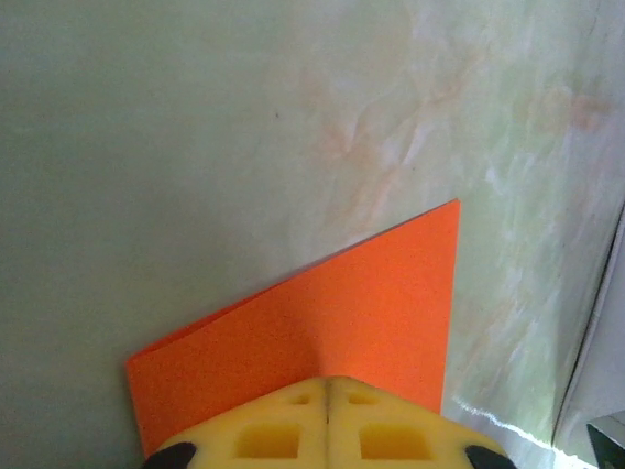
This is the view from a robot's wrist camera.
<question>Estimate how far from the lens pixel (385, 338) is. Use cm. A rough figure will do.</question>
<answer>11 cm</answer>
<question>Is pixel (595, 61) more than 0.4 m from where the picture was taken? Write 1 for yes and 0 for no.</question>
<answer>0</answer>
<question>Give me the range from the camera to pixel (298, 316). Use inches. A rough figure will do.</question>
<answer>3 in</answer>
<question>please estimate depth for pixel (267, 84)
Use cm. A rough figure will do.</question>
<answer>7 cm</answer>
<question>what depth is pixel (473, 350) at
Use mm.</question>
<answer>163 mm</answer>
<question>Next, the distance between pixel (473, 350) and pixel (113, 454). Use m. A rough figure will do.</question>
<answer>0.14 m</answer>
